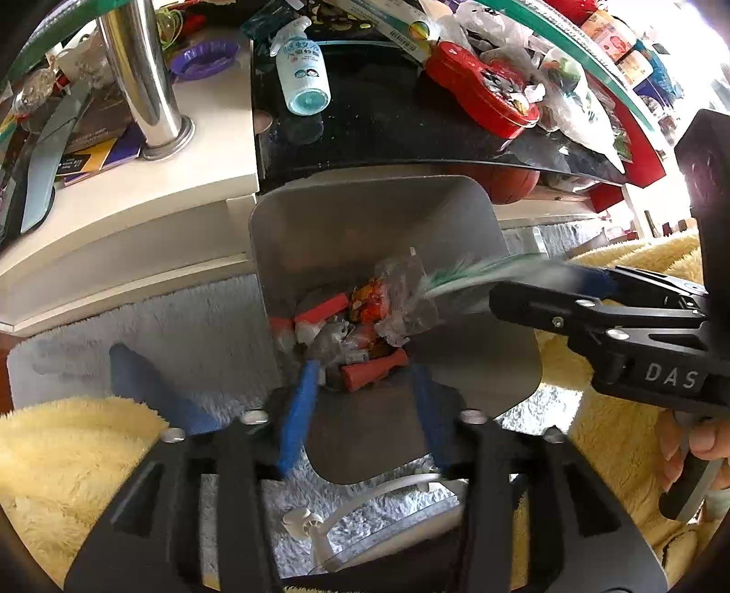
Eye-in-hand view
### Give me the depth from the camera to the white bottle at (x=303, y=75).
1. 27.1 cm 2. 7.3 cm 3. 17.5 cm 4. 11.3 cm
3

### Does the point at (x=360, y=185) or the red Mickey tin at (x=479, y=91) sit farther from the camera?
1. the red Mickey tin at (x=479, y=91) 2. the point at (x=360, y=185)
1

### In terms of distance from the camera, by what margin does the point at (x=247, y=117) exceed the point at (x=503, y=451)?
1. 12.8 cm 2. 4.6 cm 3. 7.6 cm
1

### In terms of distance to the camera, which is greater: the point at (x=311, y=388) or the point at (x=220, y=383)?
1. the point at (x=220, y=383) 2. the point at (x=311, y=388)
1

